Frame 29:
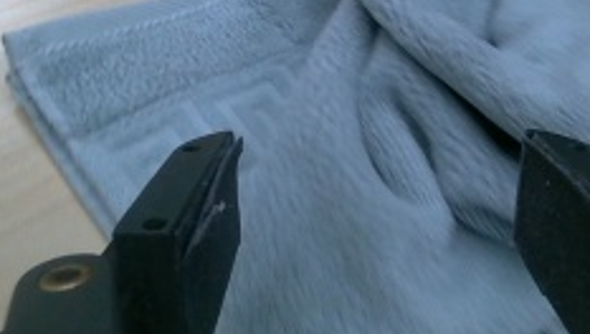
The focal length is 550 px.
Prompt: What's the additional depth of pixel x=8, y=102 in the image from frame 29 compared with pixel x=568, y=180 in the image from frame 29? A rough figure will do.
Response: 129 mm

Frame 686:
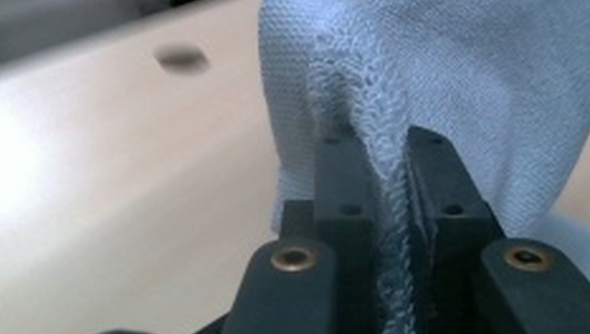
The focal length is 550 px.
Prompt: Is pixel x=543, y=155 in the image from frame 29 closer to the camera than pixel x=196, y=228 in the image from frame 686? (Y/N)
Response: Y

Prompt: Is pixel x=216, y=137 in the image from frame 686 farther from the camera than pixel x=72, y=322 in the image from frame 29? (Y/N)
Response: Y

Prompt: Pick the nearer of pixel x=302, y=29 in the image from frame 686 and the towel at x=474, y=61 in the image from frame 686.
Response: pixel x=302, y=29 in the image from frame 686

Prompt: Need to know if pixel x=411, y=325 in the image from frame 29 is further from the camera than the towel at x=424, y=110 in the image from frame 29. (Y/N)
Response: N

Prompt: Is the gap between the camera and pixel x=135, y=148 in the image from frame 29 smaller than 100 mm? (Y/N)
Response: N

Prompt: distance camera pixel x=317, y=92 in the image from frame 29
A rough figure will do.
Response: 178 mm

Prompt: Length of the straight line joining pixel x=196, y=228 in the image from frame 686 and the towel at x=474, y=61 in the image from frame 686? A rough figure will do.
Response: 250 mm

